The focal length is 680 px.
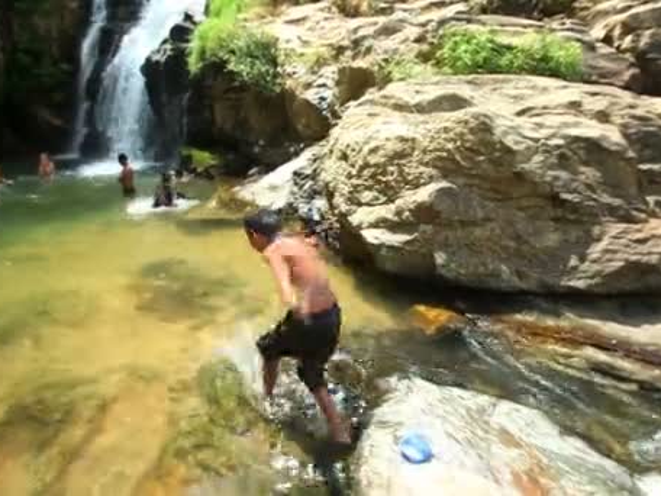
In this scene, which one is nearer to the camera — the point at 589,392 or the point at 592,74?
the point at 589,392

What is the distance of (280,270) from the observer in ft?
14.1

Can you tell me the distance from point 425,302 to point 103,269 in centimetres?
428

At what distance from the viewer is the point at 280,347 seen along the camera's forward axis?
15.5ft

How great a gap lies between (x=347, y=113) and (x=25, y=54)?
14.9 metres

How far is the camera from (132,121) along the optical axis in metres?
19.6

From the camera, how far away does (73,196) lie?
46.9 feet

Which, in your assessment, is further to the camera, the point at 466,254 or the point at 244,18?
the point at 244,18

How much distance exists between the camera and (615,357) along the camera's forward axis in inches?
242

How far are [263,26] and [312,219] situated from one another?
25.1 feet

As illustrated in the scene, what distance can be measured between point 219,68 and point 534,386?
12371 mm

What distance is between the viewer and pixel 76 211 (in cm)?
1277

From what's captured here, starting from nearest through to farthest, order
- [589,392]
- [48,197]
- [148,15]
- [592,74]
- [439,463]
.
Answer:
[439,463], [589,392], [592,74], [48,197], [148,15]

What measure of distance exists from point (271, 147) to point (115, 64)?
8312mm

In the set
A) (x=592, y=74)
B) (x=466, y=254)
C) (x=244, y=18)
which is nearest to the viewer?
(x=466, y=254)

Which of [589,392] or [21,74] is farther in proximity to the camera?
[21,74]

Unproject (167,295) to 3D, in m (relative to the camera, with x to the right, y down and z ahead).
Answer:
(-1.88, 0.54, 7.76)

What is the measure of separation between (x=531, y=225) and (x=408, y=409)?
10.5 ft

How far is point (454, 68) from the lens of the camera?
954cm

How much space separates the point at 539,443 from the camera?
14.8ft

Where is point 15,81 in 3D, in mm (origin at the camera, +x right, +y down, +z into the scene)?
(-9201, -4843, 19679)

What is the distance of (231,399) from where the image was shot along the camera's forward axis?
17.3 ft

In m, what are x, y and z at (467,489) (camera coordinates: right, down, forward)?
(0.78, 1.38, 3.86)
